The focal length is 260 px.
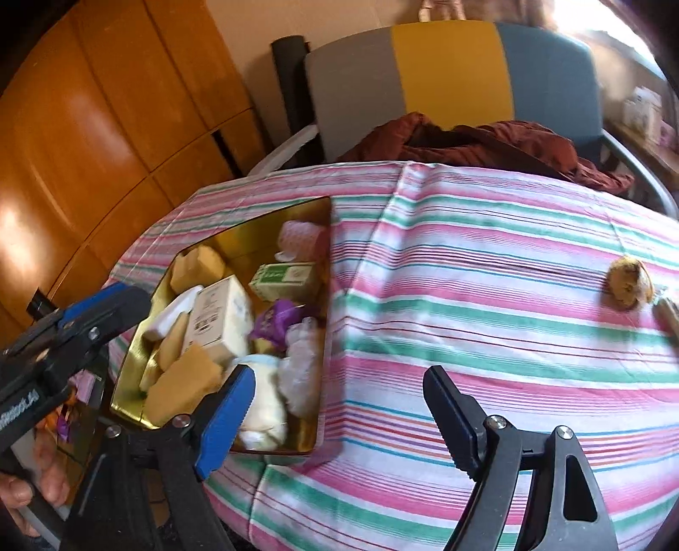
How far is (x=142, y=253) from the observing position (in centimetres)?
61.9

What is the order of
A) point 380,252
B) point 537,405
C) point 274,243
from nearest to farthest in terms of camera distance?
point 537,405 → point 380,252 → point 274,243

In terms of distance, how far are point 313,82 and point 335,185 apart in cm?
75.4

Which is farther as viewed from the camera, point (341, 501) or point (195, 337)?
point (195, 337)

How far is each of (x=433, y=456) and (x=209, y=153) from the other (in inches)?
52.79

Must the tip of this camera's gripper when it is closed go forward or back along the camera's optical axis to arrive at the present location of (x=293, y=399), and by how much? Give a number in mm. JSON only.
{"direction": "forward", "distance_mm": 41}

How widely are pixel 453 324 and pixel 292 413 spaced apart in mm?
149

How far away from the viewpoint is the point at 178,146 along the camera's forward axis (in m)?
0.84

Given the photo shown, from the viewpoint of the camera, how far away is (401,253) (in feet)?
0.96

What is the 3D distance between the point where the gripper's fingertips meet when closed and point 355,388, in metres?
0.08

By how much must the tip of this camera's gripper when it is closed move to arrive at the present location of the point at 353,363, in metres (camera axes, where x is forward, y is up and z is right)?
(0.087, -0.020, 0.012)

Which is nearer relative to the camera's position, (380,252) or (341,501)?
(341,501)

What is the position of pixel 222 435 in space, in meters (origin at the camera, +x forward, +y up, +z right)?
(0.076, -0.049, -0.041)

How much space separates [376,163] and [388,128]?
151mm

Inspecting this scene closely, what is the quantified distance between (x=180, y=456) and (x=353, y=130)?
1069 millimetres

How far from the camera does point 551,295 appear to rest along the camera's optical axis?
0.19 m

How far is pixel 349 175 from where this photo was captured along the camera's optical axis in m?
0.44

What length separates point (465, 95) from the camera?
58.8cm

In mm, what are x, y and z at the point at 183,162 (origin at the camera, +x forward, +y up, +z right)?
(885, 590, -677)

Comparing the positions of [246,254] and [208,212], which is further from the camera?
[208,212]

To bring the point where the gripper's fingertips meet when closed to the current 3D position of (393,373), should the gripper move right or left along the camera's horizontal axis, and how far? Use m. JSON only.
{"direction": "right", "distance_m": 0.043}

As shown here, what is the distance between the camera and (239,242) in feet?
1.18

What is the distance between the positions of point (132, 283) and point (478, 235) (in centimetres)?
73.4

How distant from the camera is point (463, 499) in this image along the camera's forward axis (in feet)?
0.39

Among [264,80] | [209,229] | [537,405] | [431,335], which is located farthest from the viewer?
[264,80]

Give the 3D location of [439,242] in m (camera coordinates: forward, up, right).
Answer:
(0.272, 0.061, 0.114)

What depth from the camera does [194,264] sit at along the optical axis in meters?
0.33
